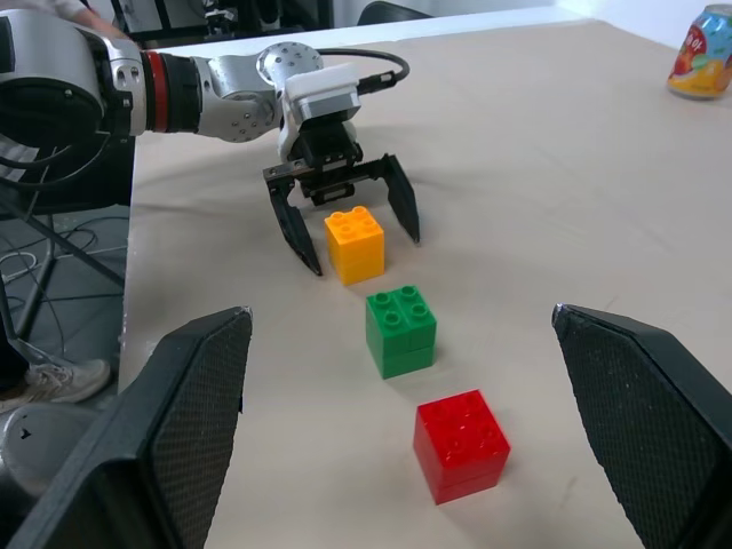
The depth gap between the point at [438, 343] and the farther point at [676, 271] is 4.6 cm.
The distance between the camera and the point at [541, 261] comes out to 32.8 cm.
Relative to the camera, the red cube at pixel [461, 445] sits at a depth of 18.8 cm.
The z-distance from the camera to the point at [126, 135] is 32.3 cm.
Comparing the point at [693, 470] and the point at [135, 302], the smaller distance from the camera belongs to the point at [693, 470].
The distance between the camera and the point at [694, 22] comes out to 55.9 cm.
